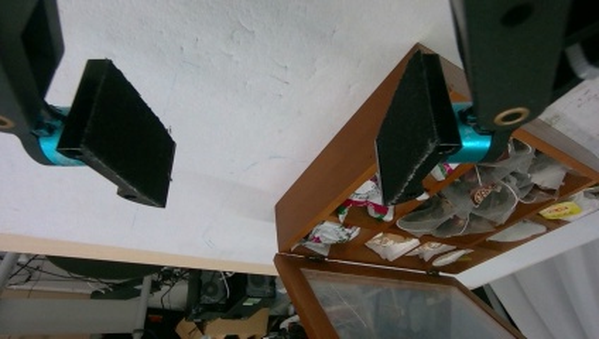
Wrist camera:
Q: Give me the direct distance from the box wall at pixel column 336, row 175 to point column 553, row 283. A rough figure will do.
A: Around 181 centimeters, point to point.
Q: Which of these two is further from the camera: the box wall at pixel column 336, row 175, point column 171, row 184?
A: Point column 171, row 184 is more distant.
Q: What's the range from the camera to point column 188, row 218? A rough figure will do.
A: Estimated at 31 centimeters.
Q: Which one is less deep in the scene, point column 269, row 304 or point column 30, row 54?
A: Point column 30, row 54, I think.
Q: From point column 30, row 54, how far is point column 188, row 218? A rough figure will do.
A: ~26 centimeters
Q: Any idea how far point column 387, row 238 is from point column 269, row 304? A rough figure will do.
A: About 152 centimeters.
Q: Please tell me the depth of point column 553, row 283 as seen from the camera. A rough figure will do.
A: 147 centimeters from the camera.
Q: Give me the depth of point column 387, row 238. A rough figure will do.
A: Close to 29 centimeters.
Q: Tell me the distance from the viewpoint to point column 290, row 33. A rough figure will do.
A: Around 18 centimeters.
